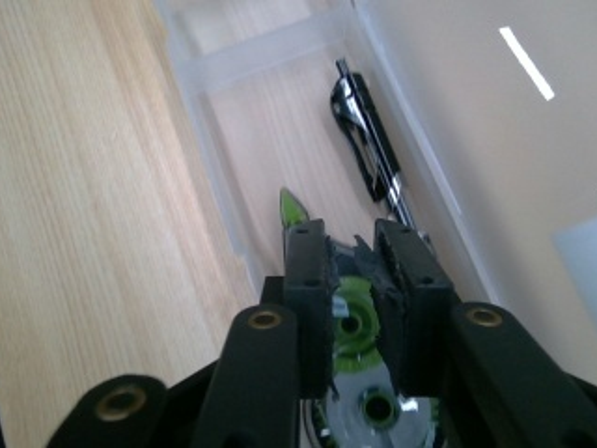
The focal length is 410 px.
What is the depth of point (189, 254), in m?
0.154
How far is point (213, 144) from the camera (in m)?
0.162
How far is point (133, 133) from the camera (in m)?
0.165
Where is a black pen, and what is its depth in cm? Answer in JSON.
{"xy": [366, 131], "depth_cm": 15.3}
